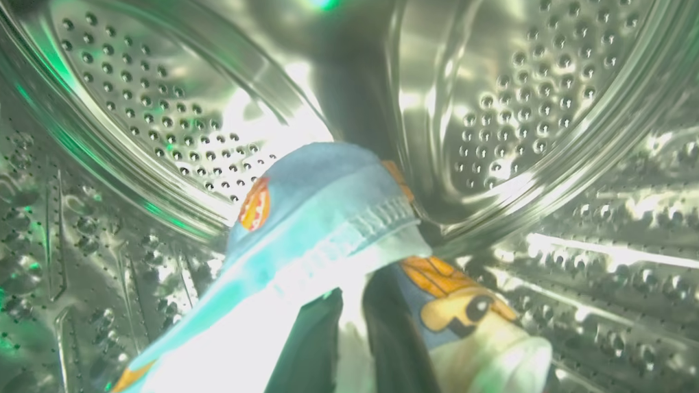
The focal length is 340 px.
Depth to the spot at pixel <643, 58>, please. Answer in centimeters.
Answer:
20.3 centimeters.
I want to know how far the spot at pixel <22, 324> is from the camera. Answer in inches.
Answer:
8.1 inches.
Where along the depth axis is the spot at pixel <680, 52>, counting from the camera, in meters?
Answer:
0.189 meters.
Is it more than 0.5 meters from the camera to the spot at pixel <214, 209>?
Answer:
Nope.
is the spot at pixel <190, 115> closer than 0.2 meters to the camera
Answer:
Nope.
